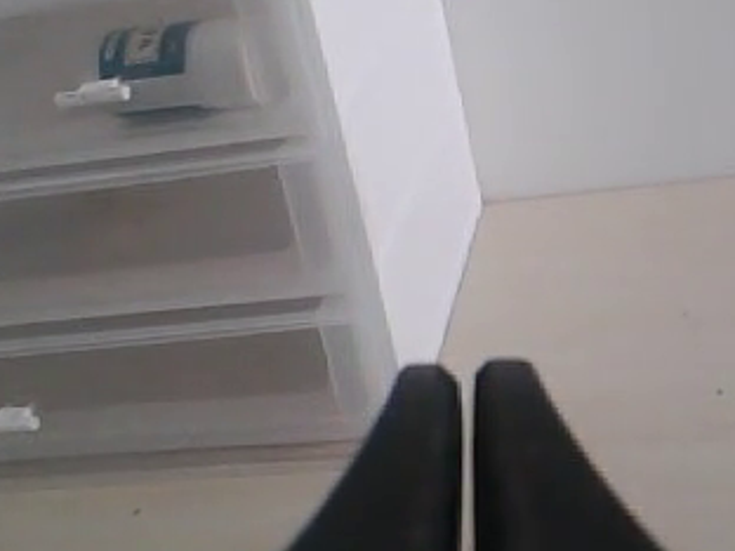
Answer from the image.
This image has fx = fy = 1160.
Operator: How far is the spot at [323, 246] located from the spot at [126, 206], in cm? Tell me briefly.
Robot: The spot at [323, 246] and the spot at [126, 206] are 10.5 cm apart.
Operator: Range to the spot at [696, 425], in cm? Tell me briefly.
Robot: In camera coordinates, the spot at [696, 425] has a depth of 48.5 cm.
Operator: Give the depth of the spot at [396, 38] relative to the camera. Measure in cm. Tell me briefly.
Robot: The camera sees the spot at [396, 38] at a depth of 55.2 cm.
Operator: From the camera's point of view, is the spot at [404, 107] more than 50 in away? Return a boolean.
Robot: false
